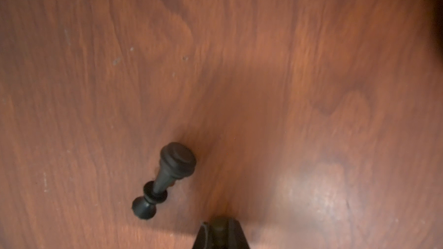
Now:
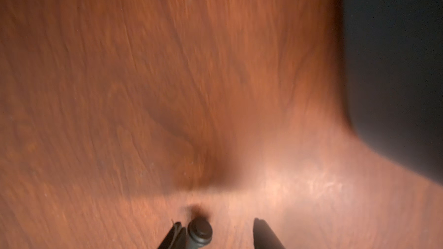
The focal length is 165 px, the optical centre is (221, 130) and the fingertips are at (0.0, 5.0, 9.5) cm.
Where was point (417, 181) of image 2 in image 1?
out of view
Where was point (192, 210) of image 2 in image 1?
[174, 132]
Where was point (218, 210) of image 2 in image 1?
[210, 141]
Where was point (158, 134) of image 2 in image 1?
[146, 2]
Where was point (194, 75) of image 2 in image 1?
out of view
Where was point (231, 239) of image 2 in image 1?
[219, 189]
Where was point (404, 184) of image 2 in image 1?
out of view
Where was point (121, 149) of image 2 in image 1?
[92, 16]
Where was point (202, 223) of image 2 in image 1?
[184, 149]
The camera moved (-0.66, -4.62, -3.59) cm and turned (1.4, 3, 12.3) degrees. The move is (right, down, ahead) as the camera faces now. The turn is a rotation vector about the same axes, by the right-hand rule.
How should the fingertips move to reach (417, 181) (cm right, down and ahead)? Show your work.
Same point in image 1: out of view, so can't triangulate
Depth by eye ~ 12.2 cm
Right of the camera ~ 14.5 cm
Down from the camera ~ 3.5 cm
Offset = (right, down, depth) - fingertips = (14.5, 3.5, 12.2) - (0.0, 5.0, 9.5) = (14.5, -1.5, 2.7) cm
Would the fingertips close on that exact spot? no
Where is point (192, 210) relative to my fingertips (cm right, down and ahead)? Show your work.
Same point in image 1: (174, 132)
Lens distortion: small, but non-square pixels can throw off triangulation
Depth by eye ~ 12.2 cm
Right of the camera ~ -2.2 cm
Down from the camera ~ 5.6 cm
Offset = (right, down, depth) - fingertips = (-2.2, 5.6, 12.2) - (0.0, 5.0, 9.5) = (-2.2, 0.6, 2.7) cm
Would the fingertips close on that exact spot? no
